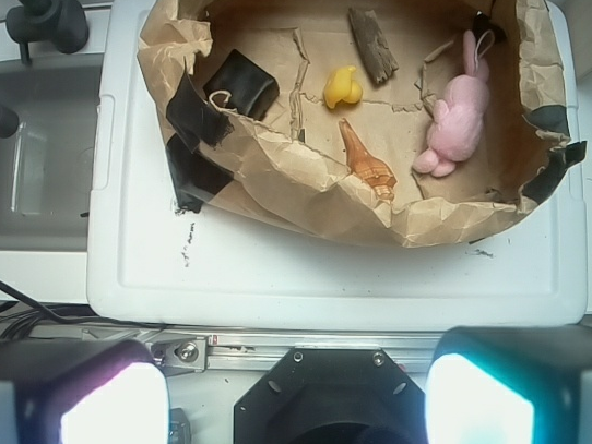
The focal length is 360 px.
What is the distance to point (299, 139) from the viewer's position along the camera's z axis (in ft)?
0.973

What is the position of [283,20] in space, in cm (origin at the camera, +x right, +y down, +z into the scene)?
(-1.1, -17.4, 30.9)

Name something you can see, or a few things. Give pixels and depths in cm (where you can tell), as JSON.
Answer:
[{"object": "pink plush bunny", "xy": [453, 120], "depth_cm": 26.4}, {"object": "yellow duck", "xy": [342, 87], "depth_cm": 28.6}, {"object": "white counter", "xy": [336, 283], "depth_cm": 28.6}, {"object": "orange-brown spiral seashell", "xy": [369, 165], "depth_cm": 27.9}, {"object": "crumpled paper basket", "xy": [282, 180]}]

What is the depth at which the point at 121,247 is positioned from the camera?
287mm

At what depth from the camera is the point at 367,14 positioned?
0.295 meters

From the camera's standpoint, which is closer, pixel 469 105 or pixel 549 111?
pixel 549 111

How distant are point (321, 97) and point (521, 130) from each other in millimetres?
152

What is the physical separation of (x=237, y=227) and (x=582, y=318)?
29.9 centimetres

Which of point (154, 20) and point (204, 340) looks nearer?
point (154, 20)

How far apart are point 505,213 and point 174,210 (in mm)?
234

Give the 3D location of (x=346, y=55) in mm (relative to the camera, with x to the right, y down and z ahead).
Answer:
(44, -143, 309)

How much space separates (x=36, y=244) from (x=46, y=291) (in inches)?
1.66

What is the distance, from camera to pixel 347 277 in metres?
0.287

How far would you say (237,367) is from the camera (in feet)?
0.914

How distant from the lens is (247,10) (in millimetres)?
303

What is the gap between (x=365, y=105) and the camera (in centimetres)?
30.6

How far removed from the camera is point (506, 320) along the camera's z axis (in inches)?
11.19

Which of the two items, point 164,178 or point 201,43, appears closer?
point 201,43
